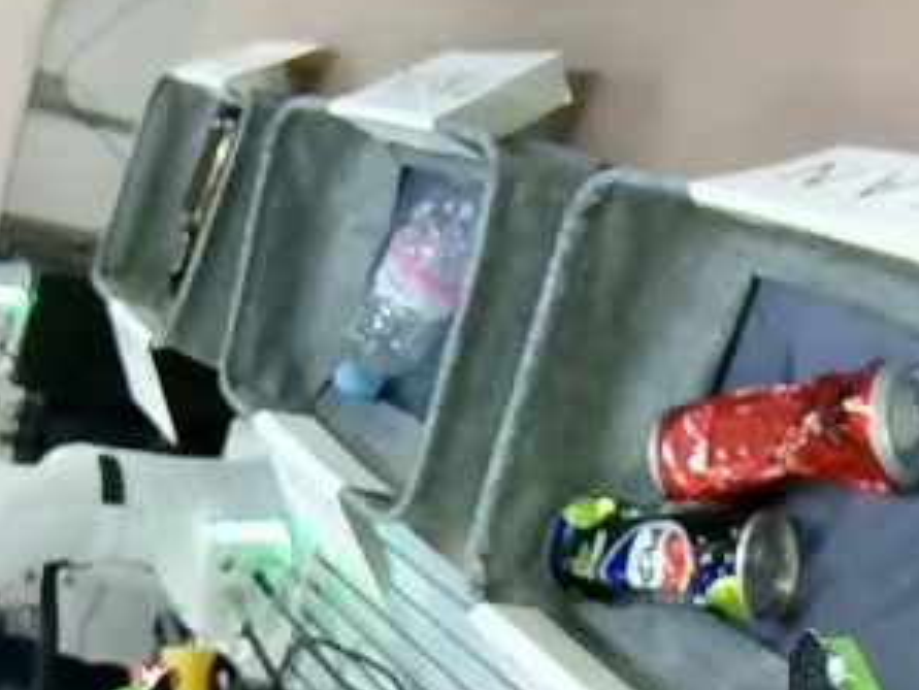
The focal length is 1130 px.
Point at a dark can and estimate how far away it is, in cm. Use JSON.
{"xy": [710, 558], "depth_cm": 48.5}
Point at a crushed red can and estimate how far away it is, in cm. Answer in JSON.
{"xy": [861, 428], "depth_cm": 43.4}
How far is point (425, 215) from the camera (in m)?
0.70
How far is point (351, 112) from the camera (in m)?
0.69
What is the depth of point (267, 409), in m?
0.79
